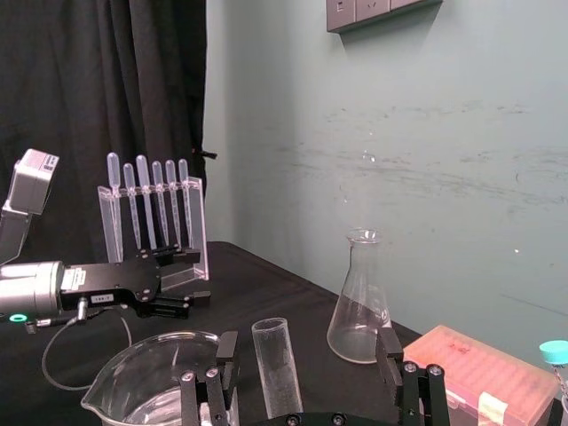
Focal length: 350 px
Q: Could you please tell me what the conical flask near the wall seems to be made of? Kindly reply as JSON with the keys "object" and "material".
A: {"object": "conical flask", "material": "clear glass"}
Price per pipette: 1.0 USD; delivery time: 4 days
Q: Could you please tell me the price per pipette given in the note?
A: The price given is 1.0 USD per pipette.
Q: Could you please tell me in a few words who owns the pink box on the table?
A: Sorry, the photo can't show that.
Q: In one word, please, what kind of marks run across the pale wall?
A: Scuffs
Q: Not the pixel distance, the real one: how far is the black curtain at (97, 80) from the spot at pixel (303, 138)? No need to be exact. Tell me briefly.
A: I get 618 millimetres.
